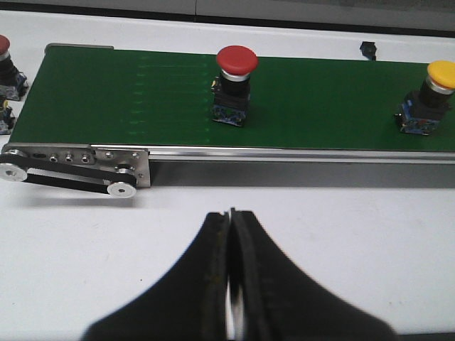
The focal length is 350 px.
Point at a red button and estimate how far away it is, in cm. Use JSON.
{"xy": [237, 60], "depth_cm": 32.2}
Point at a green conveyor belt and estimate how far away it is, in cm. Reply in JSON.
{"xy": [95, 96], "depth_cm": 37.3}
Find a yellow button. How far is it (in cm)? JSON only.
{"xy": [441, 70], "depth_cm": 34.8}
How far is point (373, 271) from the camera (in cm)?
35.7
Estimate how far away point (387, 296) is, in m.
0.343
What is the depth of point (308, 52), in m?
0.576
